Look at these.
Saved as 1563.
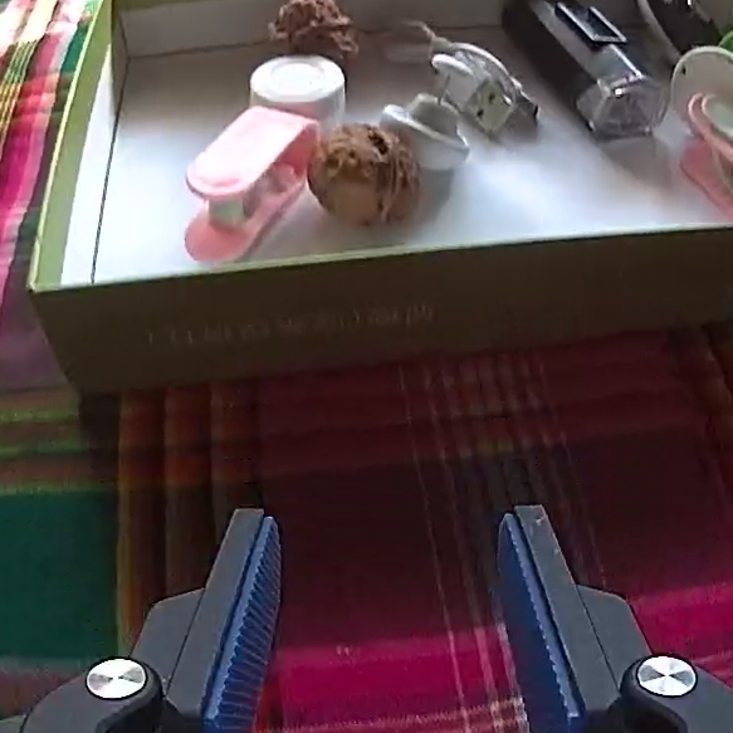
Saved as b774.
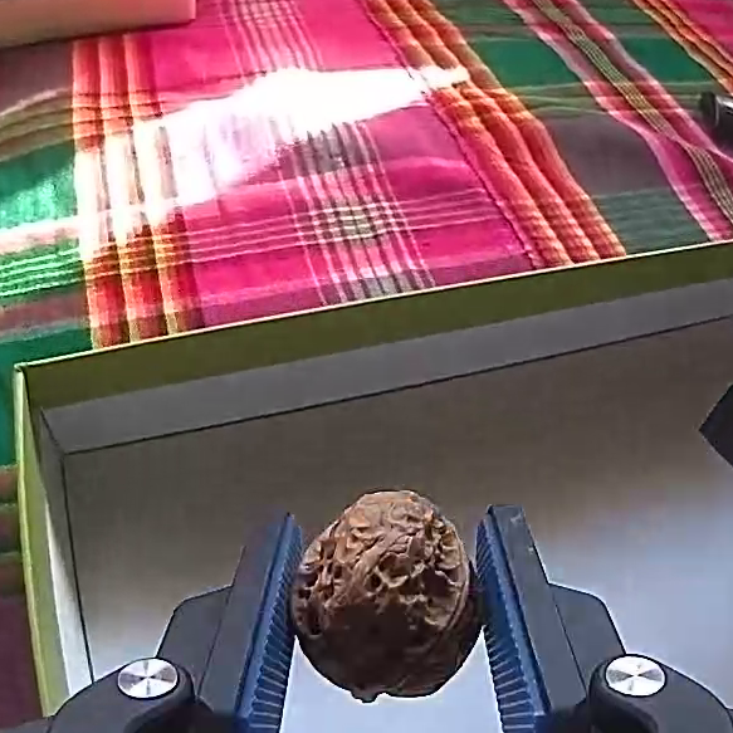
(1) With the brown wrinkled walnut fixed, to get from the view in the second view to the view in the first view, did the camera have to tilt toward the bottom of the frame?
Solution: Yes
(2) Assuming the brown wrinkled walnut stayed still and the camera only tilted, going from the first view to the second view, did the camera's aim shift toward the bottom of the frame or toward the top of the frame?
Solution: Toward the top of the frame
